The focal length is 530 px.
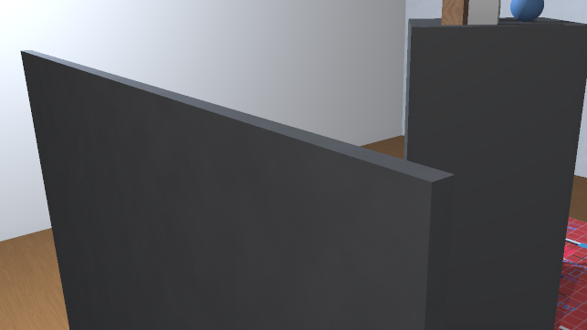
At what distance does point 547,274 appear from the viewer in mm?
948

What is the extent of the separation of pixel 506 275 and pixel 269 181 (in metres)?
0.699

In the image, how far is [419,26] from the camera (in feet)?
2.857

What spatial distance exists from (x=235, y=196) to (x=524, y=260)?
67.6 centimetres

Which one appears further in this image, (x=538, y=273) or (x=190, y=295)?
(x=538, y=273)

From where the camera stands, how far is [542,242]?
3.055ft

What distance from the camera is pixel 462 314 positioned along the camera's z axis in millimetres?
1004

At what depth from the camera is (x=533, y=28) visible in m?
0.829

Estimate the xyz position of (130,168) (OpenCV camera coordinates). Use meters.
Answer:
(-0.216, 0.004, 0.712)

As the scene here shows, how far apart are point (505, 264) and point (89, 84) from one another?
2.508 ft

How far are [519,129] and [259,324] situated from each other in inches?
23.66

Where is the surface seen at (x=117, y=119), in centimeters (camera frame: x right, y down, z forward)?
(-23.4, -6.0, 71.5)

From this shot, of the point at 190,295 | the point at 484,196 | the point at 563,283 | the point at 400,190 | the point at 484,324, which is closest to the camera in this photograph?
the point at 400,190

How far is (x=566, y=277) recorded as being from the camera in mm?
1214

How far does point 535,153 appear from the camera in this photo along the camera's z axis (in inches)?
34.93

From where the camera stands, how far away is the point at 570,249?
1.346 metres
